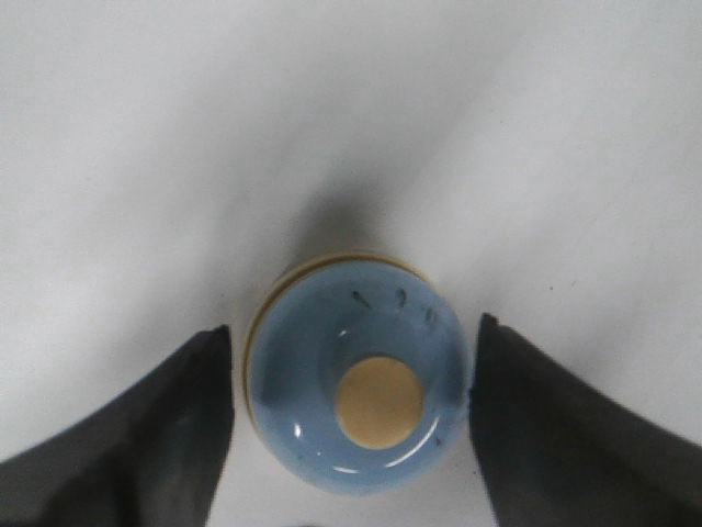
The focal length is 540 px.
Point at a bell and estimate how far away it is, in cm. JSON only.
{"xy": [355, 379], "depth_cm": 11.6}
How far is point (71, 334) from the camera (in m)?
0.146
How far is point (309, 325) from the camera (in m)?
0.125
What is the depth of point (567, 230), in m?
0.164
